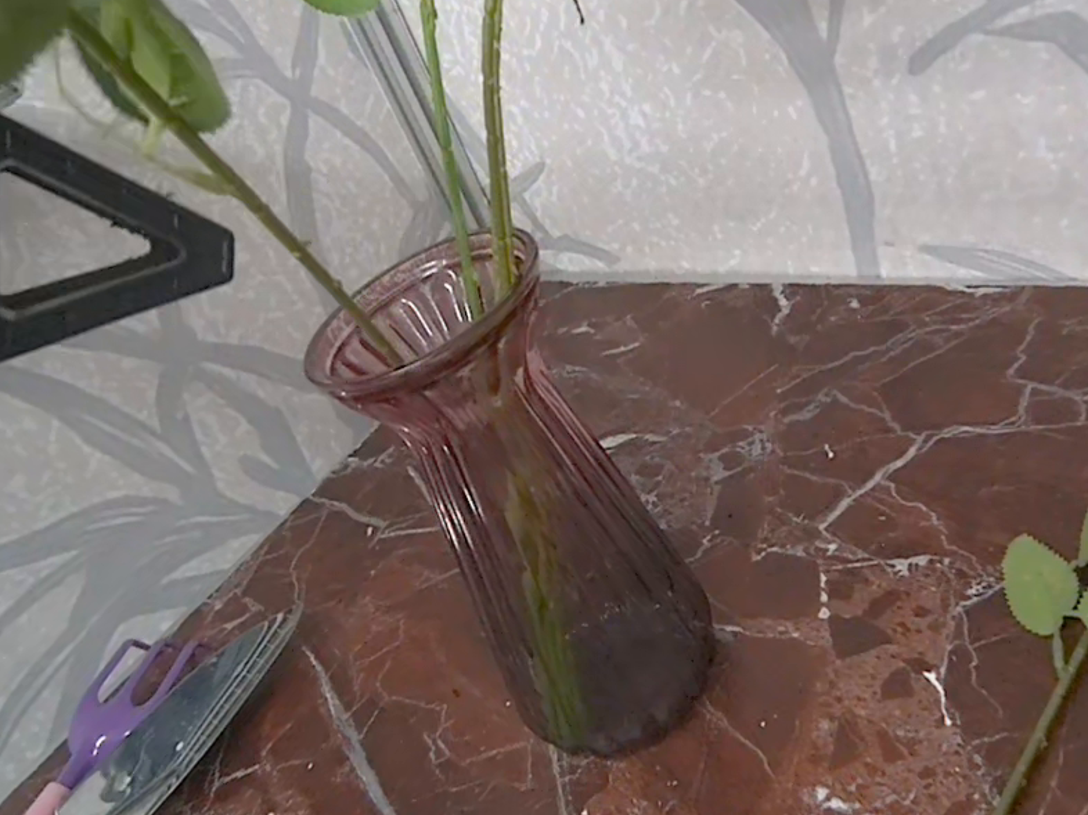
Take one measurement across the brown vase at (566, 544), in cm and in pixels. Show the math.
True size ~ 22.6 cm
Opposite edges: (394, 267), (677, 722)
Size in the image = sqrt((677 - 394)**2 + (722 - 267)**2) = 536 px
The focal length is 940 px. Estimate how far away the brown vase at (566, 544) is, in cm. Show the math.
Depth = focal length * true size / size in the image = 940 * 22.6 / 536 = 39.6 cm
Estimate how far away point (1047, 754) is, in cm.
36.1
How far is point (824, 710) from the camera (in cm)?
41.2
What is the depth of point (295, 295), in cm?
80.1
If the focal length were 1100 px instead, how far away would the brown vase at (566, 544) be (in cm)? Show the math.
Depth = focal length * true size / size in the image = 1100 * 22.6 / 536 = 46.4 cm
